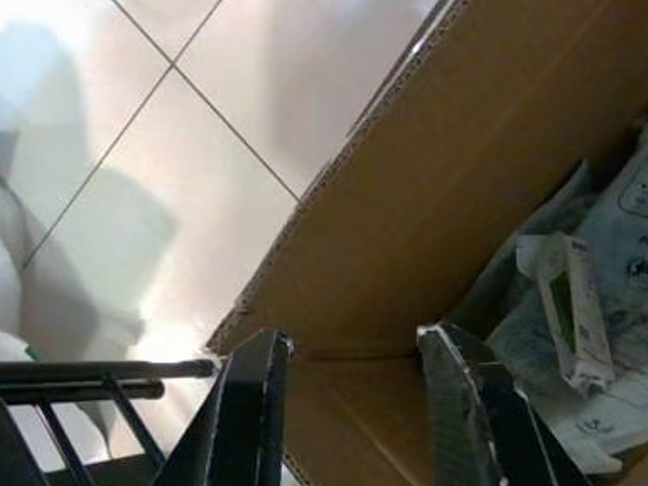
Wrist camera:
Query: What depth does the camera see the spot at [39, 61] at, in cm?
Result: 99.4 centimetres
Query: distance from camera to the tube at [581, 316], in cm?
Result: 42.8 centimetres
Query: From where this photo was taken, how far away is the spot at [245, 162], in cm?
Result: 81.8 centimetres
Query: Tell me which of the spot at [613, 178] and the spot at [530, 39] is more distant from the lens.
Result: The spot at [613, 178]
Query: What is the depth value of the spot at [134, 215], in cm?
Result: 87.2 centimetres
